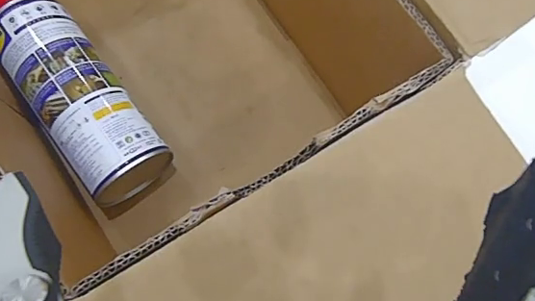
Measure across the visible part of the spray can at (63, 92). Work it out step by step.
Physical span ≈ 6.5 cm
Edges: (31, 117), (105, 62)
Apparent span = sqrt((105 - 31)^2 + (117 - 62)^2) = 92 px
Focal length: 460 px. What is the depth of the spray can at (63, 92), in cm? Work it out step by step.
Distance from the camera = focal length * physical span / apparent span = 460 * 6.5 / 92 = 32.5 cm
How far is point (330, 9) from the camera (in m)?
0.325
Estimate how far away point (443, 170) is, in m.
0.225
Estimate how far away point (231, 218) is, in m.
0.214
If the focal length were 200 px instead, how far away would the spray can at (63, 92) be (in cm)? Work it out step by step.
Distance from the camera = focal length * physical span / apparent span = 200 * 6.5 / 92 = 14.1 cm
